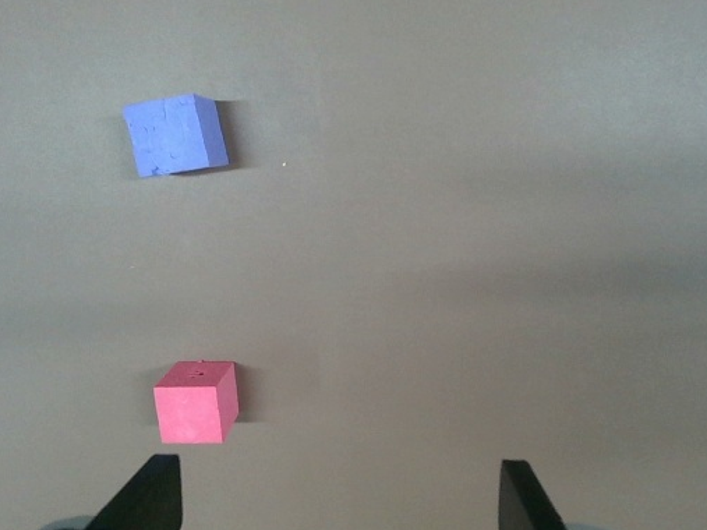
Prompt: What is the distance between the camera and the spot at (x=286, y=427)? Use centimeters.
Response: 57.3 centimeters.

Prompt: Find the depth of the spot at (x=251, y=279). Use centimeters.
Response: 53.9 centimeters.

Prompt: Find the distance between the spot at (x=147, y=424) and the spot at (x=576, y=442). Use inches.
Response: 18.1 inches.

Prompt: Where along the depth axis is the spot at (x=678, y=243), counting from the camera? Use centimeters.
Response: 50.3 centimeters.

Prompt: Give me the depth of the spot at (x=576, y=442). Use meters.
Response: 0.554 meters.

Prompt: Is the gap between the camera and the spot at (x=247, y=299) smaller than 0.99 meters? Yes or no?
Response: Yes.

